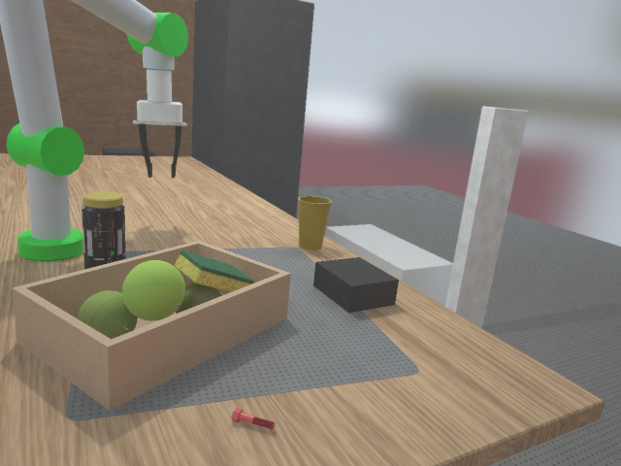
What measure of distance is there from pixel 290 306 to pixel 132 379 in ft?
1.026

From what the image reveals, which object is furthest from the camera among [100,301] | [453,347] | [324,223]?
[324,223]

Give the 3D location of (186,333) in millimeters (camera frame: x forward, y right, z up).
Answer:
(569, -146, -119)

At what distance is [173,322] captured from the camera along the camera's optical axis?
54.7 cm

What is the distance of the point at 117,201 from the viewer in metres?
0.790

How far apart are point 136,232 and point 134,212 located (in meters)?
0.178

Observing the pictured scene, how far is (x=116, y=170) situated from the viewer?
5.717ft

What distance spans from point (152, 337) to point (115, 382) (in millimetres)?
57

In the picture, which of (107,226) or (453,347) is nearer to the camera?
(453,347)

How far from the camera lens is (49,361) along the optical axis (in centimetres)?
56.5

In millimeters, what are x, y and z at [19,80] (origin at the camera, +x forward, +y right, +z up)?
(788, -476, 250)

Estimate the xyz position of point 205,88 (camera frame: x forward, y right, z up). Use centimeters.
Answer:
(260.1, -56.9, 77.9)

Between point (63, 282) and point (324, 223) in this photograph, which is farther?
point (324, 223)

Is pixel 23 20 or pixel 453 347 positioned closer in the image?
pixel 453 347

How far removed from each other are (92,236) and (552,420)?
27.85 inches

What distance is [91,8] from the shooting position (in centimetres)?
87.4

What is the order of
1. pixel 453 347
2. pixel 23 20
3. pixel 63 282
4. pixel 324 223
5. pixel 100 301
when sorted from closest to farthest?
1. pixel 100 301
2. pixel 63 282
3. pixel 453 347
4. pixel 23 20
5. pixel 324 223

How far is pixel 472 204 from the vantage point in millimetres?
2243

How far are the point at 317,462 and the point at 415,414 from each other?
0.464ft

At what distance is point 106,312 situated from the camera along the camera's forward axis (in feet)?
1.904

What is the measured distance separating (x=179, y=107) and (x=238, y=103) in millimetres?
1341

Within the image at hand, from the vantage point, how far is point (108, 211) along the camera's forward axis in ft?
2.555

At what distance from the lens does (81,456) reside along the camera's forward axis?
0.440 metres
